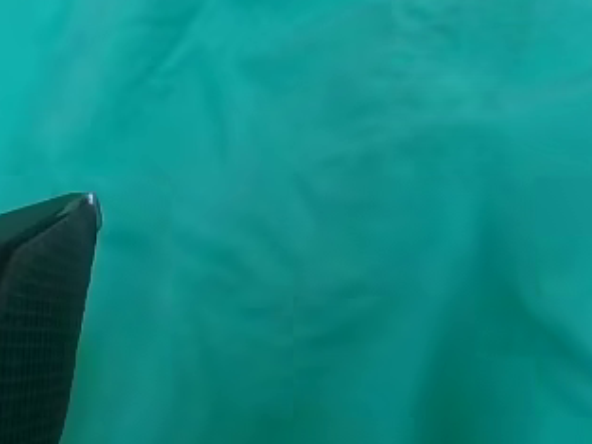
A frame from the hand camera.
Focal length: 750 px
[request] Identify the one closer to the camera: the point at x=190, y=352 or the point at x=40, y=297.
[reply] The point at x=40, y=297
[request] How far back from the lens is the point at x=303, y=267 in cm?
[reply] 17.6 cm
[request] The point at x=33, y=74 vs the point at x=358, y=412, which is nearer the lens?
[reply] The point at x=358, y=412
